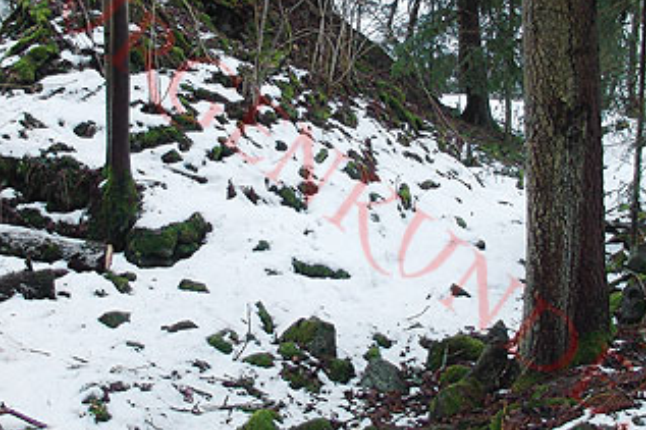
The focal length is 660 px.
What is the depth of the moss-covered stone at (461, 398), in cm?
408.6
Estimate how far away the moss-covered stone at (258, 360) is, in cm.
517.2
